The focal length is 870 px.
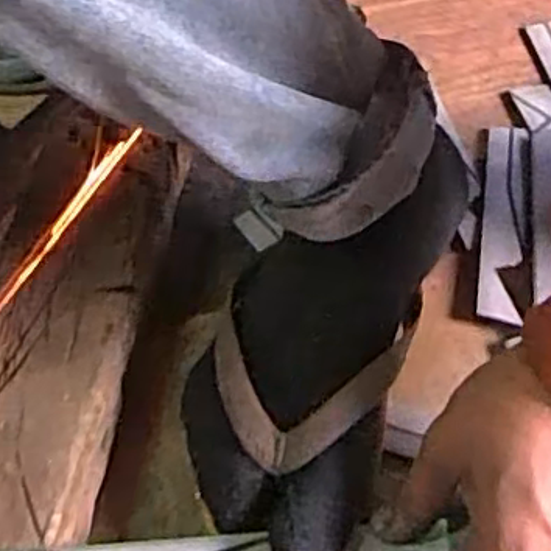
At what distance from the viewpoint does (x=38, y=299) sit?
1.502 ft

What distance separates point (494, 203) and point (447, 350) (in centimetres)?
9.4

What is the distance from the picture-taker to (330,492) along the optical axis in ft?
1.239

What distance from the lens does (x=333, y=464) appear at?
1.249ft

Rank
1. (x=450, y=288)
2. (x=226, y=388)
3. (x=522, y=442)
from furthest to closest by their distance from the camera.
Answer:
1. (x=450, y=288)
2. (x=226, y=388)
3. (x=522, y=442)

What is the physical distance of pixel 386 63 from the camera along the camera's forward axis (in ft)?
1.224

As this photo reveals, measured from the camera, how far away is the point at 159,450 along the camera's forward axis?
0.456 m

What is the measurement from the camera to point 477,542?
336 mm

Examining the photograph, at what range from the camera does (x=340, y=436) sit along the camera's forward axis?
38.1cm

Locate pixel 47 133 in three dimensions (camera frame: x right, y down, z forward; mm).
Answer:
(-124, -80, 498)

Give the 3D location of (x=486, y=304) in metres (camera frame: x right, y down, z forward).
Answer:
(0.112, 0.015, 0.453)

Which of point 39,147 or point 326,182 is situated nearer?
point 326,182

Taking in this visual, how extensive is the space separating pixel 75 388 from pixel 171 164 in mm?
141

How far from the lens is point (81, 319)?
449 mm

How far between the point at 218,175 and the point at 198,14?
0.871 feet

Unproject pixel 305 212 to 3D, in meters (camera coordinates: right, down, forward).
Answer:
(0.013, -0.026, 0.356)

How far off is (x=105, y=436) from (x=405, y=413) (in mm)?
144

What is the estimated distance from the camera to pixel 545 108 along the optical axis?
0.510 meters

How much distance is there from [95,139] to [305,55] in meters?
0.206

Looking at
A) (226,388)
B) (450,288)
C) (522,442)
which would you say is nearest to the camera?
(522,442)

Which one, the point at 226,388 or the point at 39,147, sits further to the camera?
the point at 39,147

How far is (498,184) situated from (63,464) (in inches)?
10.63
